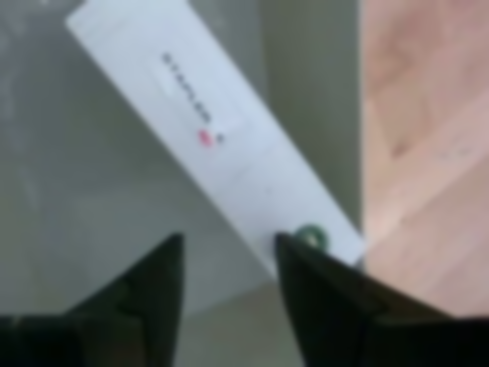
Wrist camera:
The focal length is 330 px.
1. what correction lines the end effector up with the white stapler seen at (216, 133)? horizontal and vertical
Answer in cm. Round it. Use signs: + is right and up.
(+0, +4)
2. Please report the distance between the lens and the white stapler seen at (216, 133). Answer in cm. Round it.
10
